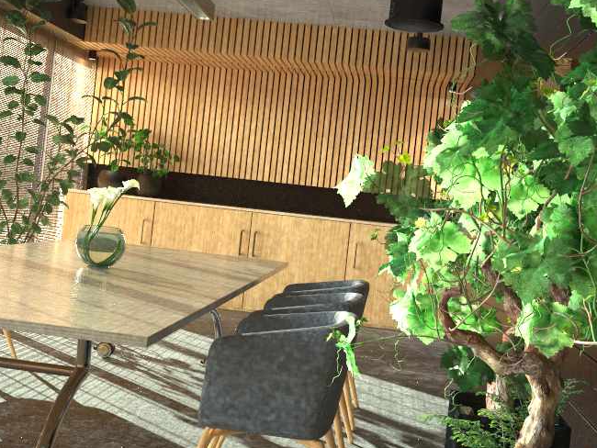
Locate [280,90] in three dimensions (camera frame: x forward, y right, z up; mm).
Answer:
(10604, -235, 1750)

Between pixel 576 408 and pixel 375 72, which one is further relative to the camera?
pixel 375 72

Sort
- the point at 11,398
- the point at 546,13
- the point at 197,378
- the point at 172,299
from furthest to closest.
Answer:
the point at 197,378, the point at 11,398, the point at 546,13, the point at 172,299

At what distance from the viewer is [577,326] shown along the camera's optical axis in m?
1.31

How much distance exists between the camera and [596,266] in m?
1.15

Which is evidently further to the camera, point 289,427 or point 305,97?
point 305,97

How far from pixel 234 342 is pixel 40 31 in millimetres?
6701

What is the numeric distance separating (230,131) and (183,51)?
1368mm

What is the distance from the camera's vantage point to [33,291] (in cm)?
364

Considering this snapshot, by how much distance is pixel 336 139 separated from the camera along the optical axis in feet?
34.6

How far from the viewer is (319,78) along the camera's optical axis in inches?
415

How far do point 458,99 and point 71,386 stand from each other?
7869 millimetres

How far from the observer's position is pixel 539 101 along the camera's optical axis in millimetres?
1169

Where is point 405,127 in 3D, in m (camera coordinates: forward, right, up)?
(10.43, 1.38, 1.25)

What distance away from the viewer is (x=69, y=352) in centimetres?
675

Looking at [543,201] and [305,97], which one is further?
[305,97]

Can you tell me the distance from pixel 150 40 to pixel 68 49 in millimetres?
1090

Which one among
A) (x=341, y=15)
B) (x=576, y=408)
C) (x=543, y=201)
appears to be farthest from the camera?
(x=341, y=15)

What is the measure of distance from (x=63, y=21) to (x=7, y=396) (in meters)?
5.16

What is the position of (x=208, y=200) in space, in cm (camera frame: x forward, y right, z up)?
(1094, -122, 32)

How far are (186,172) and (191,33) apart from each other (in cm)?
198

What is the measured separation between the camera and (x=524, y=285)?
1.03m

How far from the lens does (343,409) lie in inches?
196
